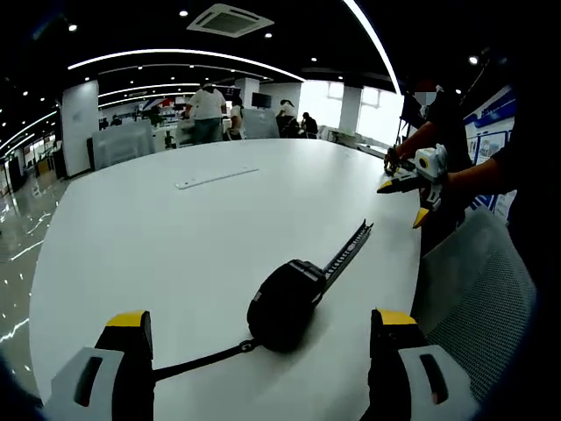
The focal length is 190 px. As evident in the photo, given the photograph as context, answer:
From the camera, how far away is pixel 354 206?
0.475m

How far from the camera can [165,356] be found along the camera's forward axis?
136 millimetres

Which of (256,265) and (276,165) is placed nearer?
(256,265)

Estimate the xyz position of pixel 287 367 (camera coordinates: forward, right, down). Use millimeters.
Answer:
(149, 17, 148)

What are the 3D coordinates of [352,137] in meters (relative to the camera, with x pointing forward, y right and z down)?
(4.444, 2.277, -2.396)

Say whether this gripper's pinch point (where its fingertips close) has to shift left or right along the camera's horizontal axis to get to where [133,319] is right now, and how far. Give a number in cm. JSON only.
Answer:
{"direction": "left", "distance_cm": 7.8}

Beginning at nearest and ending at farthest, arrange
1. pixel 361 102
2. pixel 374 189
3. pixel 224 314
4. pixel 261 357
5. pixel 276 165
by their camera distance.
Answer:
pixel 261 357 < pixel 224 314 < pixel 374 189 < pixel 276 165 < pixel 361 102

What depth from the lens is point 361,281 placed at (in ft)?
0.837

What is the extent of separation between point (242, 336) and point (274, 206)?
0.300m

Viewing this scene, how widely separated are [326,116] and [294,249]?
6435mm

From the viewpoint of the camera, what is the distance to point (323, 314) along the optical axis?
20.8 cm

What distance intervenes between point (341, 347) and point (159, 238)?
32.9cm

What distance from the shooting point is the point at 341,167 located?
2.685 feet

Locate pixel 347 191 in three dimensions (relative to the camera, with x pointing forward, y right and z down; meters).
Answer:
(0.562, 0.247, -0.102)

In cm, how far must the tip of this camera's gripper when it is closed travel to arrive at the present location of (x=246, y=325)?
9.8

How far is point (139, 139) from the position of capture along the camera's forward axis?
0.978 metres

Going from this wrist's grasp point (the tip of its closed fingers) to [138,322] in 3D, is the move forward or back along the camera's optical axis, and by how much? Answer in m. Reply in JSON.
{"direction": "back", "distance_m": 0.046}

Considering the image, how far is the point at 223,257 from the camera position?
0.277 metres

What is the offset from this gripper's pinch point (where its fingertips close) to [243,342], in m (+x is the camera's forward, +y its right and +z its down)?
(0.053, -0.034, 0.070)

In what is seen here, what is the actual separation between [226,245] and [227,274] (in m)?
0.064

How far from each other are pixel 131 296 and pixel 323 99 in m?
6.816

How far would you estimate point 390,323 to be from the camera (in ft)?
0.243

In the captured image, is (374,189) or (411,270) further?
(374,189)

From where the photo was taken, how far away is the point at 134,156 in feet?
3.193

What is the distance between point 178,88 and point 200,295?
7.458 meters

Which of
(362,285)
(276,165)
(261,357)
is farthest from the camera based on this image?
(276,165)

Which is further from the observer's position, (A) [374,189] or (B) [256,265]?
(A) [374,189]
